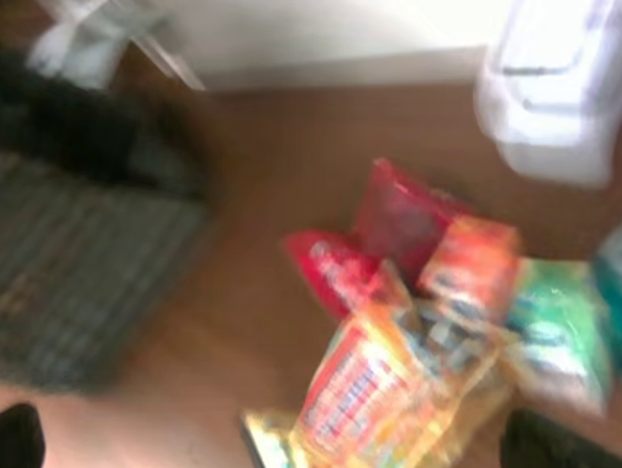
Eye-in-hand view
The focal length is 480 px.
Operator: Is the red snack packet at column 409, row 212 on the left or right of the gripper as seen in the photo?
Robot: Right.
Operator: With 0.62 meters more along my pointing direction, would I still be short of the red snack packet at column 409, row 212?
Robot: Nope.
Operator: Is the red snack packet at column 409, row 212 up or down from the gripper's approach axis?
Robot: Down.
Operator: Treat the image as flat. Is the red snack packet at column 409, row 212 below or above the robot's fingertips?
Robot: Above.
